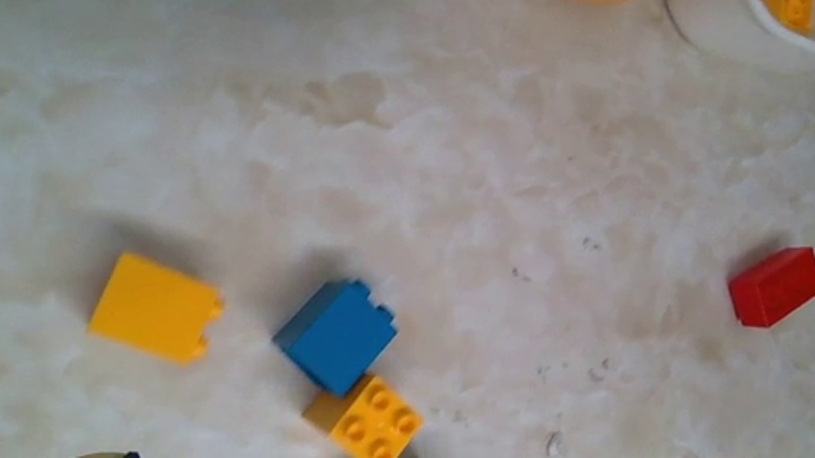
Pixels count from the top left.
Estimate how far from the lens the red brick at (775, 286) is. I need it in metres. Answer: About 0.419 m
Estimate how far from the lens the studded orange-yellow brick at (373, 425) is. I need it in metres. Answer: About 0.275 m
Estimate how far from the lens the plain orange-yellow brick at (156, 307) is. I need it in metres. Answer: About 0.246 m
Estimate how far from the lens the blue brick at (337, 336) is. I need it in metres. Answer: About 0.278 m
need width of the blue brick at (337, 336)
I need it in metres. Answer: About 0.041 m
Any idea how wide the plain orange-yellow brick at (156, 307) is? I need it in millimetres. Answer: About 40 mm
